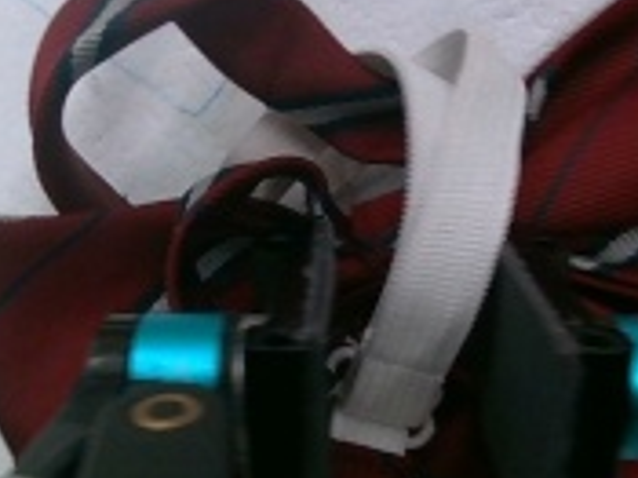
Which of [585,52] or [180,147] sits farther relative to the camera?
[180,147]

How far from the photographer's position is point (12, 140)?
0.459ft

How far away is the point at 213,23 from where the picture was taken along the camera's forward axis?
96mm

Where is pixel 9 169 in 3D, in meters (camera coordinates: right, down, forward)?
(-0.055, -0.012, 0.140)

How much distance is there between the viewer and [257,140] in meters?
0.10

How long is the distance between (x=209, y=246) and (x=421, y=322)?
0.03 meters

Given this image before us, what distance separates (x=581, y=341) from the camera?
0.07 metres

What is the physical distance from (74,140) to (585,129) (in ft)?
0.28

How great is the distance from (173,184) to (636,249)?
2.96 inches

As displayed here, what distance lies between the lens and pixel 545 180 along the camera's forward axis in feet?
0.30

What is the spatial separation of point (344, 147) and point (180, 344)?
0.04 m

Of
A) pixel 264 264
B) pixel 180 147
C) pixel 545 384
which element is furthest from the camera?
pixel 180 147

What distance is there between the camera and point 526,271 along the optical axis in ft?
0.28

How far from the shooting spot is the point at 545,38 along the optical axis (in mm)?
125

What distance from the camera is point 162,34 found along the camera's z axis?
0.14m

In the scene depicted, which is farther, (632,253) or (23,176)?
(23,176)

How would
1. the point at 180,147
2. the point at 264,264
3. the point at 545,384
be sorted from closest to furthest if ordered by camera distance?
1. the point at 545,384
2. the point at 264,264
3. the point at 180,147

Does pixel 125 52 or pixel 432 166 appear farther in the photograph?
pixel 125 52

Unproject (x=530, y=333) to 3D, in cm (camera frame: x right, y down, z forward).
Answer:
(2.2, 1.0, 8.0)

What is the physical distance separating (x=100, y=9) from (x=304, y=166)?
0.102ft

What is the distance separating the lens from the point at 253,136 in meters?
0.10

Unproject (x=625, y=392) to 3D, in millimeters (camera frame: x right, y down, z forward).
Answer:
(28, 14, 72)

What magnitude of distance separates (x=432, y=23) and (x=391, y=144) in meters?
0.04
